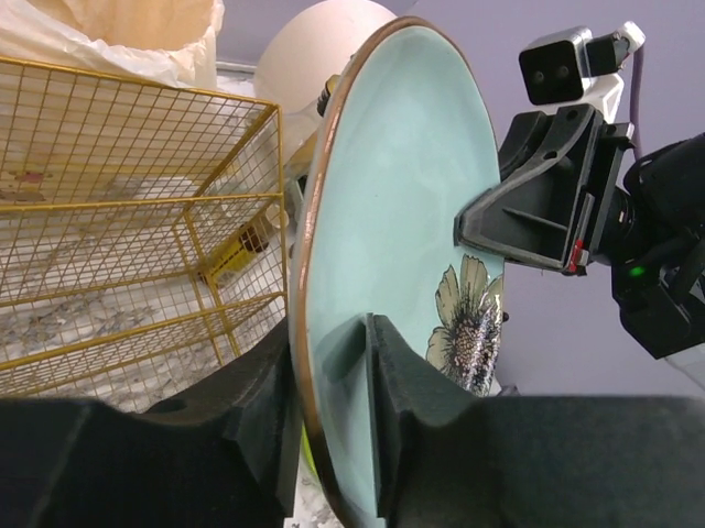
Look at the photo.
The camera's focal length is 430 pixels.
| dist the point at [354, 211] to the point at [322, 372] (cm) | 5.2 |
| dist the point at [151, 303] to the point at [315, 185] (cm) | 43.2 |
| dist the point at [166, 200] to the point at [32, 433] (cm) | 30.6 |
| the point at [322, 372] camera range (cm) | 11.3 |
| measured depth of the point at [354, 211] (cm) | 13.7 |
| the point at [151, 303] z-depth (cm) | 47.3 |
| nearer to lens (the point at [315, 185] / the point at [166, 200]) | point at [315, 185] |
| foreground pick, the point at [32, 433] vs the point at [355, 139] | point at [32, 433] |
